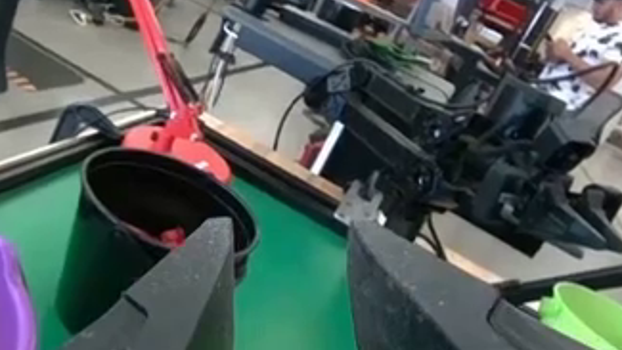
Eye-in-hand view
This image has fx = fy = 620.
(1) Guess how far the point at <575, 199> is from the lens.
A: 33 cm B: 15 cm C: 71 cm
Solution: C
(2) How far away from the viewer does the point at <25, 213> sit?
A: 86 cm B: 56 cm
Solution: B
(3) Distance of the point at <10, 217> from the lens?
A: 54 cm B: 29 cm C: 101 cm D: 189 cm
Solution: A
